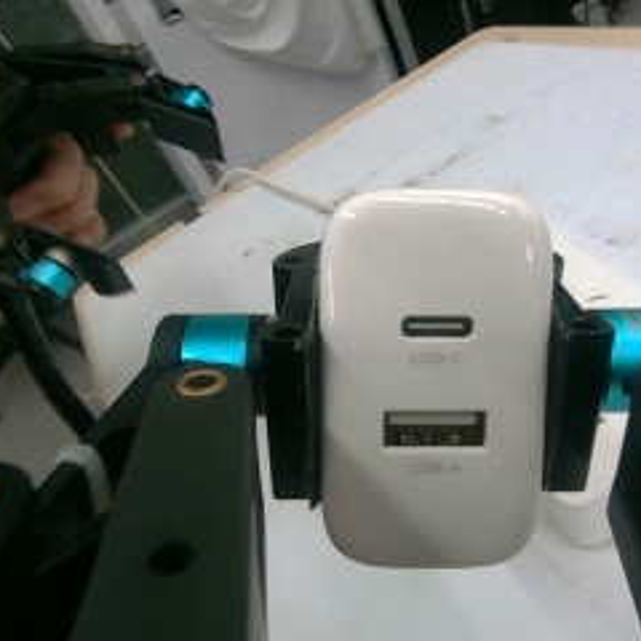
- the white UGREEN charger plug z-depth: 8.6 cm
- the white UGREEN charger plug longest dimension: 5.9 cm
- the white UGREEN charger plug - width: 3.4 cm
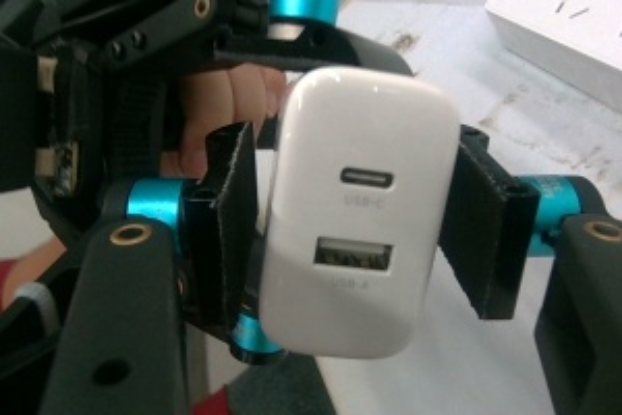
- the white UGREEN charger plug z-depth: 8.4 cm
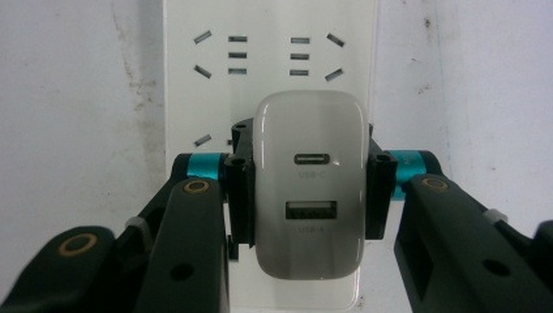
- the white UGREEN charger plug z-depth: 8.7 cm
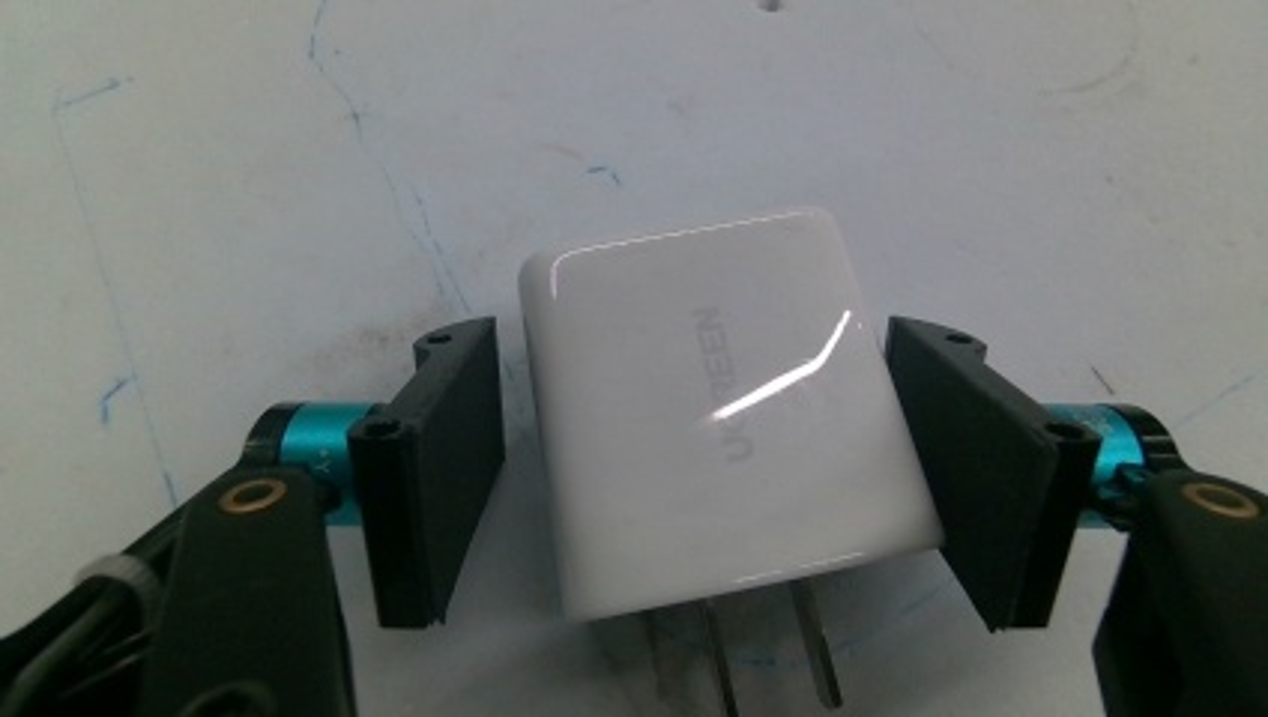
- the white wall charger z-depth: 7.9 cm
